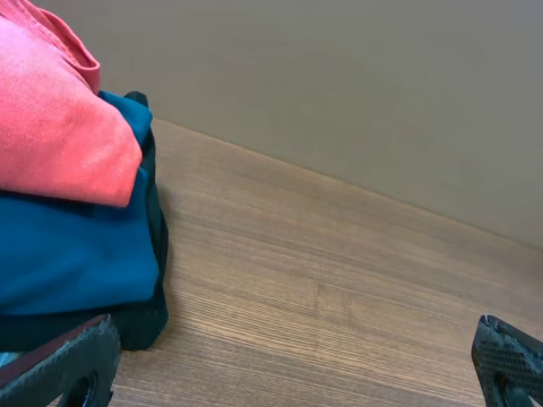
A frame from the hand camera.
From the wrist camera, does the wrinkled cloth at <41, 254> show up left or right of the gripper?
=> left
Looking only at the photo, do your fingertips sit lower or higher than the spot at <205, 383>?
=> higher
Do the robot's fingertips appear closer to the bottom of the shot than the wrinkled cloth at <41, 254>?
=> yes
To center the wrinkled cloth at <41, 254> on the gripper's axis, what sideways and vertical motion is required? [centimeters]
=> 13.0 left, 3.2 down
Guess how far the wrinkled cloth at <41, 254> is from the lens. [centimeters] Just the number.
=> 18.4
